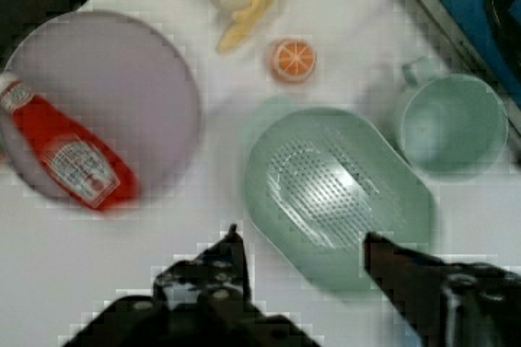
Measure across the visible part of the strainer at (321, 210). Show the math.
Actual span: about 17.9 cm
Endpoints: (278, 248), (393, 149)
Span in the image = sqrt((393 - 278)^2 + (248 - 149)^2) = 152 px
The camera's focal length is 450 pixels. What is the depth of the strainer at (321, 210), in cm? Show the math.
Depth = focal length * actual span / span in the image = 450 * 17.9 / 152 = 53.0 cm
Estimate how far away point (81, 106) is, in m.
0.551
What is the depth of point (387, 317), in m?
0.573
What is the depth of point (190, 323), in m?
0.106
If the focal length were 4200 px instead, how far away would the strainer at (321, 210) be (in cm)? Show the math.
Depth = focal length * actual span / span in the image = 4200 * 17.9 / 152 = 494.6 cm
